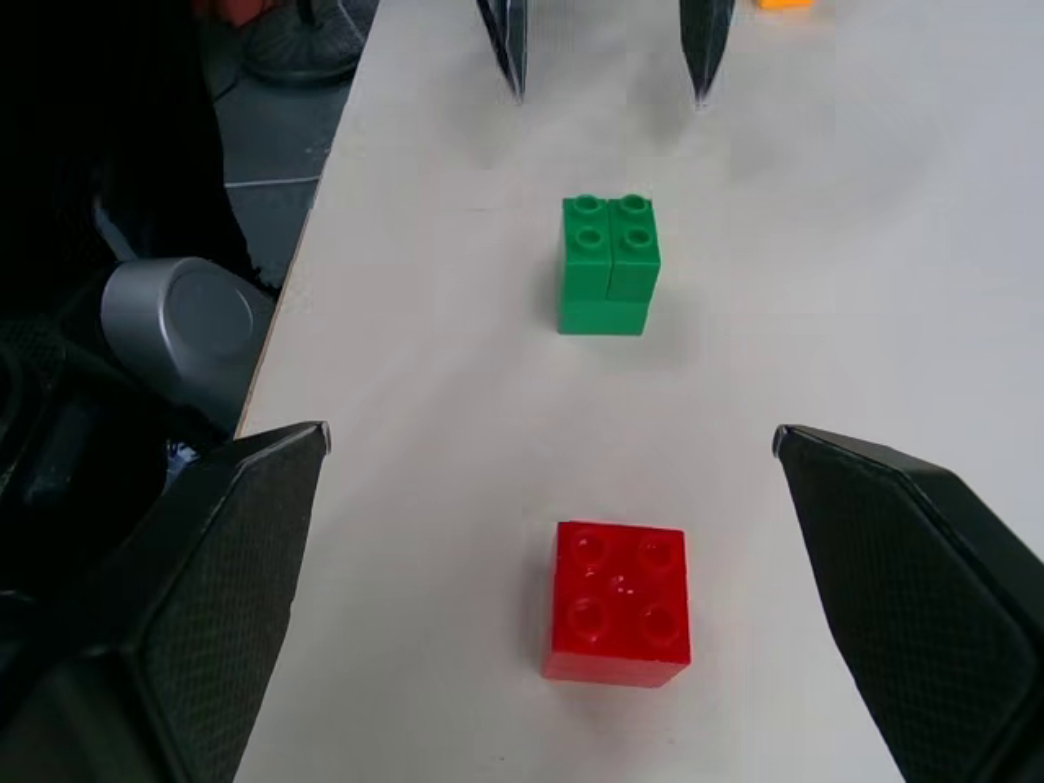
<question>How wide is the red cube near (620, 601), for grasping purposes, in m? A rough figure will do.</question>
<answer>0.03 meters</answer>
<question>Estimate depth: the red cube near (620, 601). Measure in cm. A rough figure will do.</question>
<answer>15 centimeters</answer>
